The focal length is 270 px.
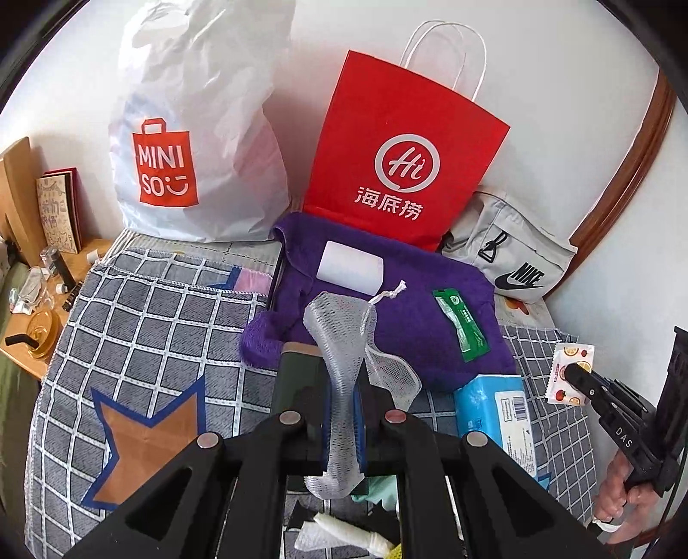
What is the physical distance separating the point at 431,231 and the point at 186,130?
13.96 inches

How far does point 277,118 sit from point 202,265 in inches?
9.97

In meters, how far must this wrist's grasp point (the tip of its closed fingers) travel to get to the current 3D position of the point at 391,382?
0.031

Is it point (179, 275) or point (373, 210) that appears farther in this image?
point (373, 210)

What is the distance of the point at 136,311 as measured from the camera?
236 millimetres

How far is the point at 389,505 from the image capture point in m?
0.182

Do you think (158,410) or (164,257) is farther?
(164,257)

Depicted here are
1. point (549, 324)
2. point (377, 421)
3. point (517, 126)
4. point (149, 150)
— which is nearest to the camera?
point (377, 421)

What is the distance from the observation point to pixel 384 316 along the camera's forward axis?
13.30 inches

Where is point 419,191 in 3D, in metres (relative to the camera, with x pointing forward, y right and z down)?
(0.331, 0.109, -0.147)

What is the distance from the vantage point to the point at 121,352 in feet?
0.667

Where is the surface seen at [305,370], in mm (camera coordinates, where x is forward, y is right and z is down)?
(205, -27, 57)

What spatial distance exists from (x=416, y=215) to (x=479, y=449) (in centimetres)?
35.3

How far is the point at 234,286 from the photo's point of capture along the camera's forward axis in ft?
0.985

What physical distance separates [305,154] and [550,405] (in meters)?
0.609

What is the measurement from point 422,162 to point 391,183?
0.169ft

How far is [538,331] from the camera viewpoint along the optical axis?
0.451 metres

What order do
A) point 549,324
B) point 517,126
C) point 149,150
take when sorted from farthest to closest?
point 549,324, point 517,126, point 149,150

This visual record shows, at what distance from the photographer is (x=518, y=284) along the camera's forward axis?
0.435 m

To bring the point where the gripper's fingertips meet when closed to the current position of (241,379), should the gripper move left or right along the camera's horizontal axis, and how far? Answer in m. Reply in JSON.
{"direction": "left", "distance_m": 0.094}

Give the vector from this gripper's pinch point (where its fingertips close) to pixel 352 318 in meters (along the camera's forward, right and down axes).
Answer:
(0.009, 0.007, -0.024)

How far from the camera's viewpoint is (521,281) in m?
0.428

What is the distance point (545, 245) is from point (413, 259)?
29.2 cm

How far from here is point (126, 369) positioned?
0.196m

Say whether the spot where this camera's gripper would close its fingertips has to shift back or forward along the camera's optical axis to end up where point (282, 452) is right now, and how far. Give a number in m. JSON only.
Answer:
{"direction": "back", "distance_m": 0.068}

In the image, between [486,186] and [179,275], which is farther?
[486,186]

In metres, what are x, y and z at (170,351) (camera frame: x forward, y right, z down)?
(0.228, -0.175, 0.054)
